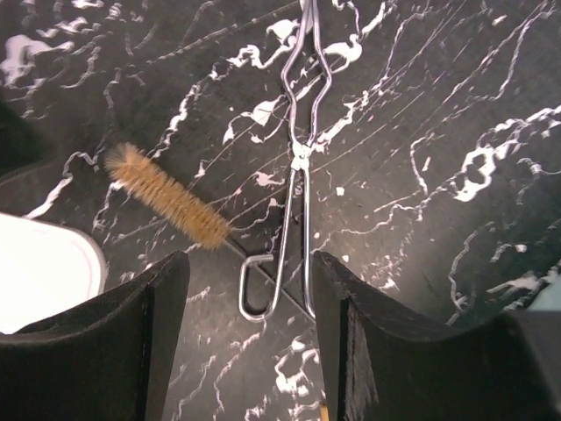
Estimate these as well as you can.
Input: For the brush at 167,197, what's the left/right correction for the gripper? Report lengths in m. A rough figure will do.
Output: Left: 0.06 m
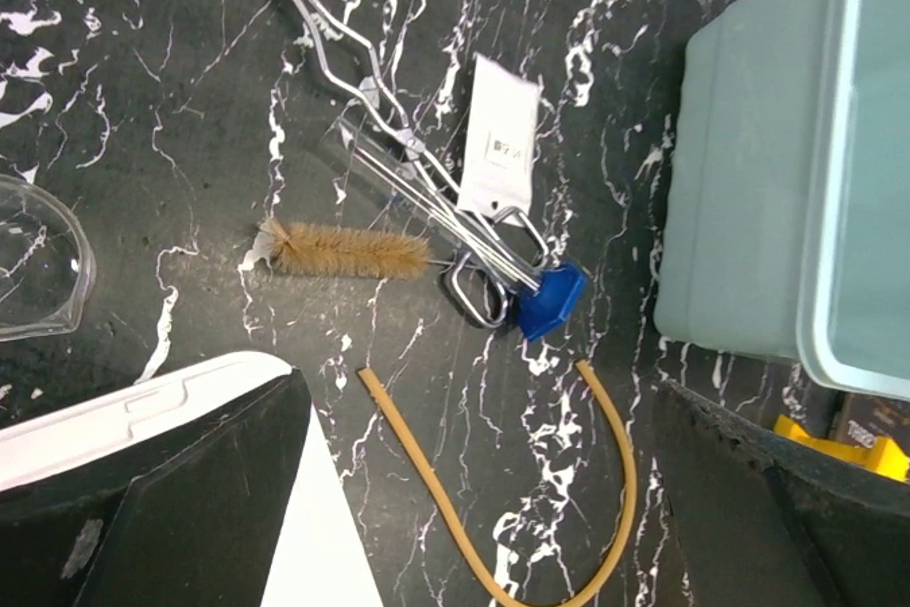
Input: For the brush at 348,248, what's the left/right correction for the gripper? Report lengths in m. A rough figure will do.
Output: Left: 0.07 m
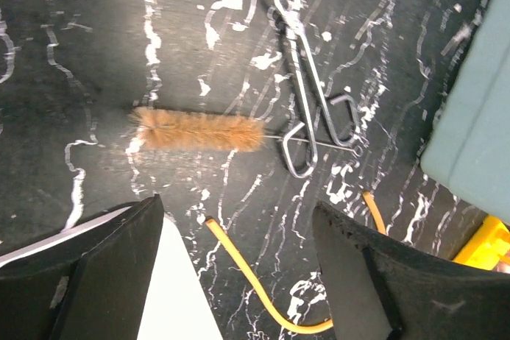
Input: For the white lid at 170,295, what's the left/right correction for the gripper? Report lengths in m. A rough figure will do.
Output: Left: 0.06 m
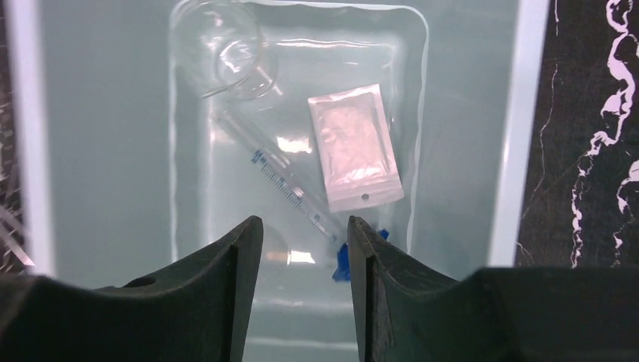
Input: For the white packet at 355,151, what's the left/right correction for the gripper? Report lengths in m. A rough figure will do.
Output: Right: 0.04 m
